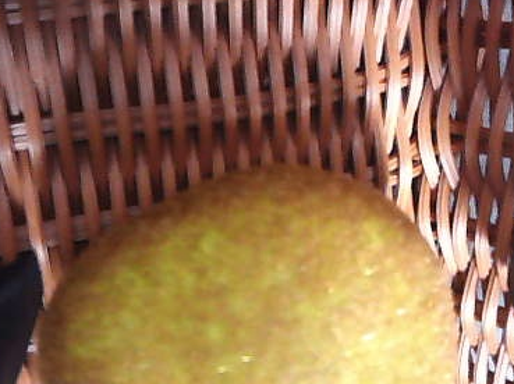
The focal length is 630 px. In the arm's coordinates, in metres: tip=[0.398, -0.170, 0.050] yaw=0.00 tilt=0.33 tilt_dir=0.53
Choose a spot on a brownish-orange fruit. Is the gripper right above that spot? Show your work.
Brownish-orange fruit: at (247, 317)
Where the gripper would land: (282, 269)
Gap right in the picture ~ -0.012 m
Gap up in the picture ~ 0.002 m
Picture right, in the arm's axes = (cos(yaw), sin(yaw)) = (cos(0.00), sin(0.00)) = (1.000, 0.000)
Picture up, in the arm's axes = (-sin(yaw), cos(yaw)) = (0.000, 1.000)
Move = gap right * picture right + gap up * picture up = -0.012 * (1.000, 0.000) + 0.002 * (0.000, 1.000) = (-0.012, 0.002) m
Target = tip + move = (0.398, -0.170) + (-0.012, 0.002) = (0.386, -0.168) m
Length of the move = sqrt((-0.012)**2 + 0.002**2) = 0.012 m
Lined up (within 0.02 m)? 0.012 < 0.02, so yes
